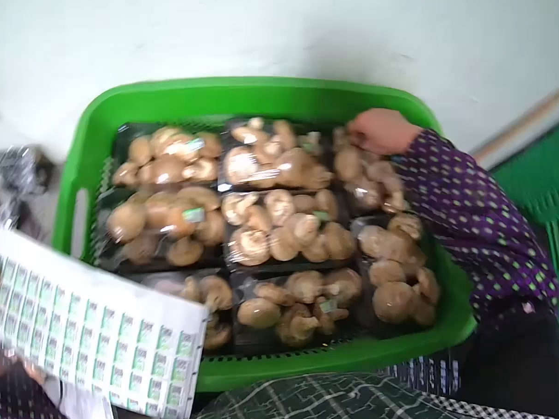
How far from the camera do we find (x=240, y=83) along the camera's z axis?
1.314 feet

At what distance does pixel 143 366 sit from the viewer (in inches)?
8.62

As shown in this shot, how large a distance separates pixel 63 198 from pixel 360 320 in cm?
48.3

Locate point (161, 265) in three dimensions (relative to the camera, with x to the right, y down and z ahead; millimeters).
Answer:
(-167, 77, 371)

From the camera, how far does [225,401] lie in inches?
9.69

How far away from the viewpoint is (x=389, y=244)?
1.316 ft

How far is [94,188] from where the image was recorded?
37.2cm

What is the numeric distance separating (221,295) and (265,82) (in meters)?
0.32

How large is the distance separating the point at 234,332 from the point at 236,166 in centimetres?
24.1

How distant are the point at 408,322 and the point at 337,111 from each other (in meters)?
0.37

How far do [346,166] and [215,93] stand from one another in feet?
0.84

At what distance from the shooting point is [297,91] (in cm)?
46.6

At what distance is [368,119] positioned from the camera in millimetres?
397

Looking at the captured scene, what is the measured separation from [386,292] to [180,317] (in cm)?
28.7

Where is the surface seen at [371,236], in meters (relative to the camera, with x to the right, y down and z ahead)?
(0.139, 0.040, 0.415)

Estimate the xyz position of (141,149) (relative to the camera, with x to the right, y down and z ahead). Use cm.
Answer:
(-23.0, -10.3, 43.0)

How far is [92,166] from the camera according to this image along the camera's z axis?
14.21 inches

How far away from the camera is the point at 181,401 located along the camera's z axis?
220mm
